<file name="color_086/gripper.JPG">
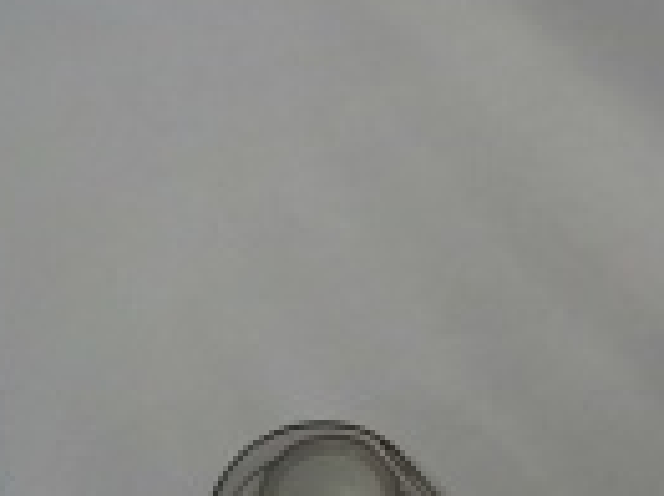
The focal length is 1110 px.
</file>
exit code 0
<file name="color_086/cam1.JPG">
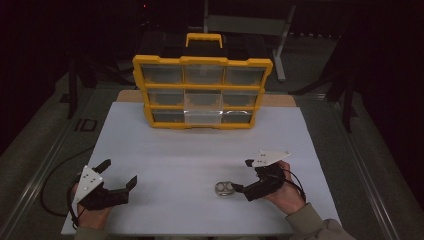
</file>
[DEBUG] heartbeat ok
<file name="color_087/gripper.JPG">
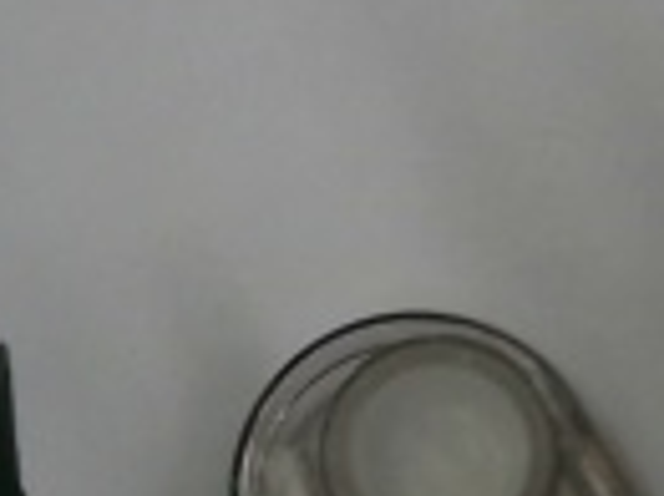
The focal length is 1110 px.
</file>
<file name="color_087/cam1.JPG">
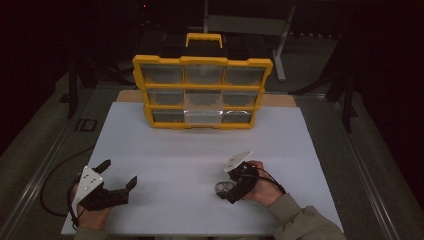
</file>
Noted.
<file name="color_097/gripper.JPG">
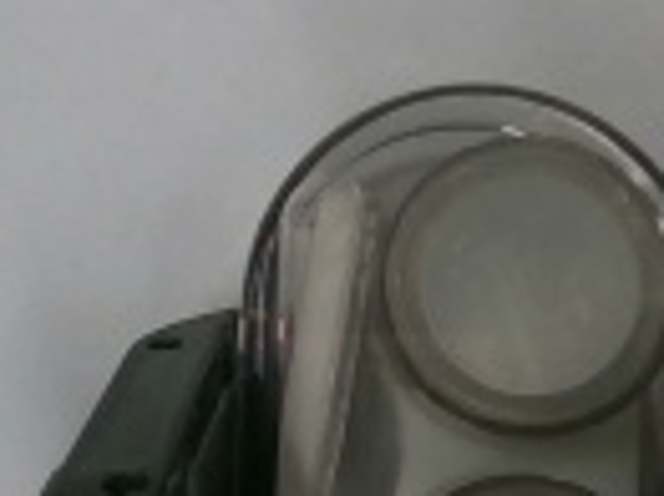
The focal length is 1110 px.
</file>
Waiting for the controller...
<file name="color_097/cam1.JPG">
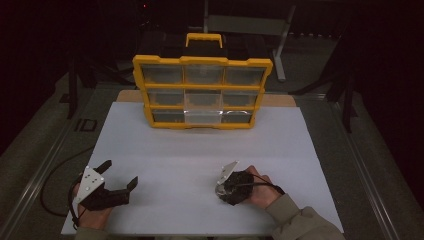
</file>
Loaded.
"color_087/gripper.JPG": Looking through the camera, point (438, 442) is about 4.7 inches away.
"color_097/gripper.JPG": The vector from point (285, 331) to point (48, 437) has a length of 1.5 inches.
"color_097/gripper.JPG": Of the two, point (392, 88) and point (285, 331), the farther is point (392, 88).
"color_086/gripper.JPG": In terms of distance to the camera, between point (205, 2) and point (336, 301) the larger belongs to point (205, 2).
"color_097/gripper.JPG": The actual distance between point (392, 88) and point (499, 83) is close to 0.4 inches.
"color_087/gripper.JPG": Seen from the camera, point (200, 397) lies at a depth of 5.6 inches.
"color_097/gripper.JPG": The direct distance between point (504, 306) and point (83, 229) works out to 2.1 inches.
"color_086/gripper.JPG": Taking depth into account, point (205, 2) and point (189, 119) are 1.7 inches apart.
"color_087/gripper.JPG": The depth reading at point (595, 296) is 5.6 inches.
